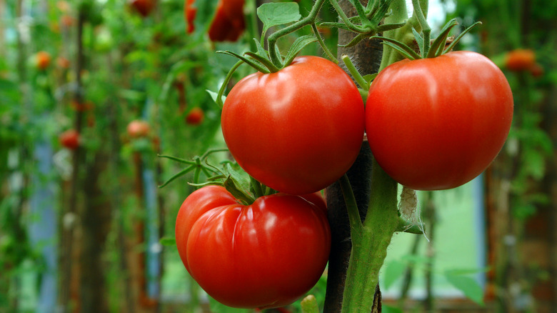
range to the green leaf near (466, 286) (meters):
0.63
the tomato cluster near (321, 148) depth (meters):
0.29
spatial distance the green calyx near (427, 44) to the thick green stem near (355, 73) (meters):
0.04
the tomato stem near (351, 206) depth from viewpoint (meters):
0.32
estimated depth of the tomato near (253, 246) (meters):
0.33
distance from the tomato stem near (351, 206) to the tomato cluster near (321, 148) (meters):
0.04
